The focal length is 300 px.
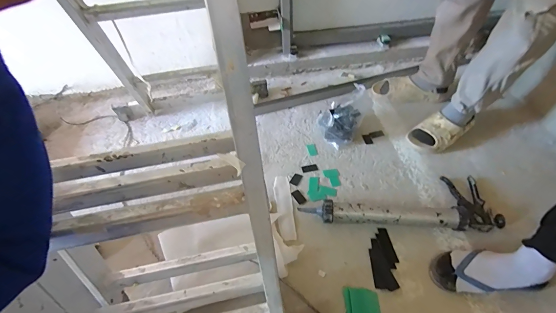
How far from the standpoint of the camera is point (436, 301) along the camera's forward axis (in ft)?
2.395

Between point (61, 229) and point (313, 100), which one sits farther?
point (313, 100)

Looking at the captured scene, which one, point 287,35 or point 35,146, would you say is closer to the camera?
point 35,146

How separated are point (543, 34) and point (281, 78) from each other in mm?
881

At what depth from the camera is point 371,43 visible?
1.341 m

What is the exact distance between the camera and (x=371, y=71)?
4.419ft

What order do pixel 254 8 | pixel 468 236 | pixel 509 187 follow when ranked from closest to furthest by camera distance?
1. pixel 468 236
2. pixel 509 187
3. pixel 254 8

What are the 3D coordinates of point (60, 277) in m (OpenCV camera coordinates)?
(-0.364, 0.202, 0.496)

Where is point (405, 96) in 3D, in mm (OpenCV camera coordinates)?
(516, -243, 1202)

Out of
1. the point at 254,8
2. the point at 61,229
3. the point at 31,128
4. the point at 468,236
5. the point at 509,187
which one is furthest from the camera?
the point at 254,8

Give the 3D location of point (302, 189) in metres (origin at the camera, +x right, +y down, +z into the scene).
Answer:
(0.078, 0.106, 0.953)

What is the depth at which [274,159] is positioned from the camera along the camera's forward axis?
1.037 meters

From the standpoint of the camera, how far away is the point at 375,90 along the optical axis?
3.996ft

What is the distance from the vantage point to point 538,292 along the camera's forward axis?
72.8cm

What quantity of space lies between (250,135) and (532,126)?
123.7cm

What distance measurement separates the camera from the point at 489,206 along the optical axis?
859 mm

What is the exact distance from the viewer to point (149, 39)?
111.1 centimetres

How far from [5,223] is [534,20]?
3.465ft

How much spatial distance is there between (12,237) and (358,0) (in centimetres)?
149.4

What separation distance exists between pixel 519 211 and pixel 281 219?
28.53 inches

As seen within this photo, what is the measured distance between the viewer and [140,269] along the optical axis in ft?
2.054

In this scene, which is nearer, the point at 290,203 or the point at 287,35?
the point at 290,203

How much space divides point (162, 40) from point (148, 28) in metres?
0.088
